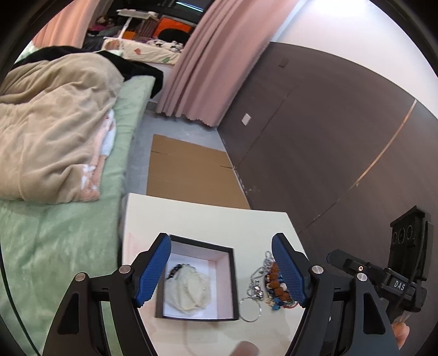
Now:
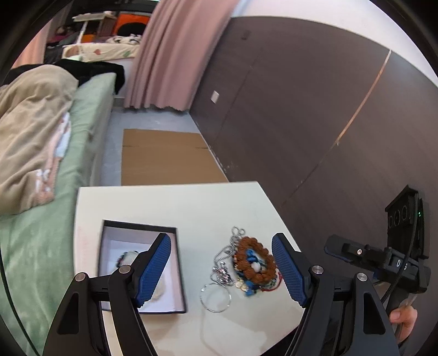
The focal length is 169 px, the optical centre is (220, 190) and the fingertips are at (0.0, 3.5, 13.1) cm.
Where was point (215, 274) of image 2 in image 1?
[251, 289]
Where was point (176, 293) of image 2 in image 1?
[222, 303]
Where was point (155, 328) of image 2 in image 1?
[199, 334]
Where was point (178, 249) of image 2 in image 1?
[233, 268]
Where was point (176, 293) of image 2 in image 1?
[223, 304]
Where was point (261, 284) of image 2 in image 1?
[286, 301]
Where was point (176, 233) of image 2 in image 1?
[232, 253]
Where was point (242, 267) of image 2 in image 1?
[273, 286]
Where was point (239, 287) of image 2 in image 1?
[268, 302]
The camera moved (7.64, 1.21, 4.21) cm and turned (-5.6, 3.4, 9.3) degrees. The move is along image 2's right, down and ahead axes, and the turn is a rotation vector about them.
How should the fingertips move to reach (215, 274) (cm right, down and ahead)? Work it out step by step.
Same point in image 1: (251, 289)
Lens distortion: too large to triangulate
Depth by eye ~ 25.2 cm
Right of the camera ~ -0.7 cm
Down from the camera ~ 13.7 cm
Offset = (right, down, depth) - fingertips = (-0.7, 13.7, 25.2) - (0.0, 3.5, 13.1) = (-0.7, 10.2, 12.1) cm
Would the fingertips close on that exact spot? no
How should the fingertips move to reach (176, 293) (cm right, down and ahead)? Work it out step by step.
Same point in image 1: (222, 303)
Lens distortion: too large to triangulate
Depth by eye ~ 18.0 cm
Right of the camera ~ -5.6 cm
Down from the camera ~ 13.1 cm
Offset = (right, down, depth) - fingertips = (-5.6, 13.1, 18.0) - (0.0, 3.5, 13.1) = (-5.6, 9.6, 4.9) cm
Would the fingertips close on that exact spot? no
